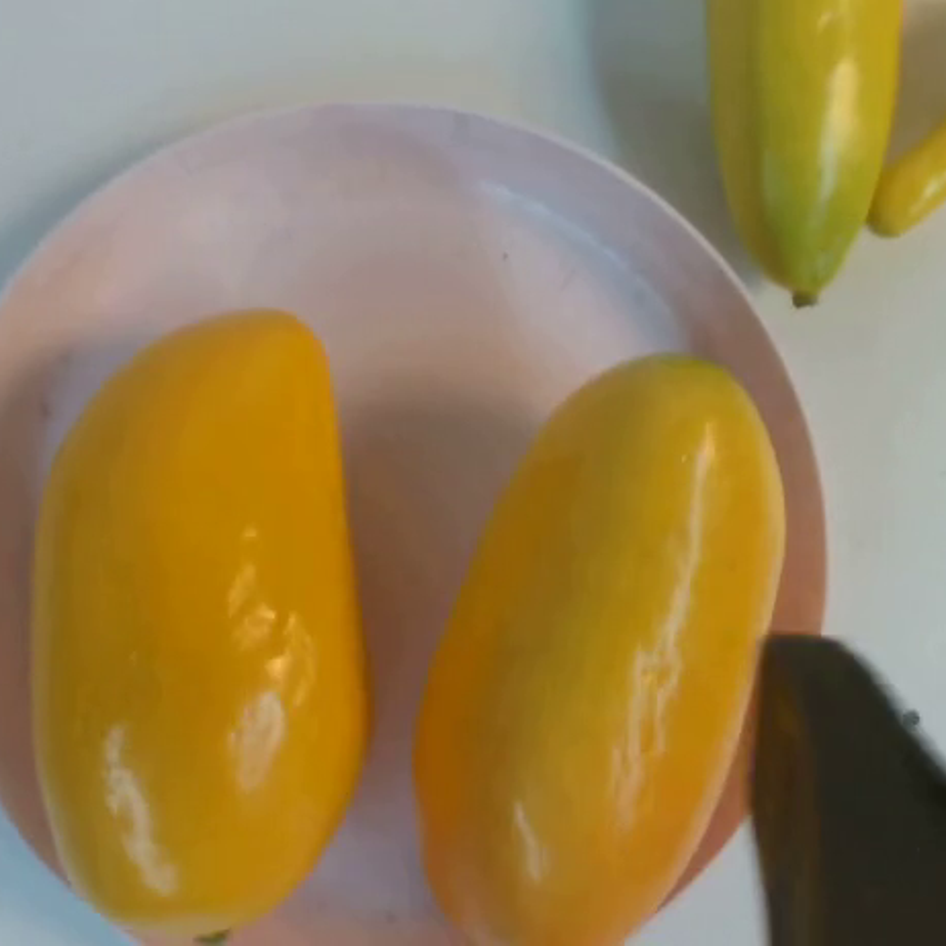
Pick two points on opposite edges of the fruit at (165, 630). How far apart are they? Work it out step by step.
Physical size ≈ 5.9 cm
Edges: (33, 645), (356, 609)
Size in pixels = √((356 - 33)² + (645 - 609)²) = 325 px
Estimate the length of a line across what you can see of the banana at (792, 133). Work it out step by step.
Physical size ≈ 3.3 cm
Edges: (715, 133), (887, 133)
Size in pixels = 887 - 715 = 172 px
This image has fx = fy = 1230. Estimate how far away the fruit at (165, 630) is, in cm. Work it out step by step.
Depth = focal length × physical size / size in pixels = 1230 × 5.9 / 325 = 22.3 cm
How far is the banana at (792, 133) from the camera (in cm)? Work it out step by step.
Depth = focal length × physical size / size in pixels = 1230 × 3.3 / 172 = 23.6 cm
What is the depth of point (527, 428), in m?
0.28
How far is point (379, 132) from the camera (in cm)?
26.5
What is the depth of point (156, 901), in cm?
21.5
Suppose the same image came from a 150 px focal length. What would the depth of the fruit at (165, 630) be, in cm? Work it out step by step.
Depth = focal length × physical size / size in pixels = 150 × 5.9 / 325 = 2.7 cm
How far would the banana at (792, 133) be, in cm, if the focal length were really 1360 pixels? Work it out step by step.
Depth = focal length × physical size / size in pixels = 1360 × 3.3 / 172 = 26.1 cm
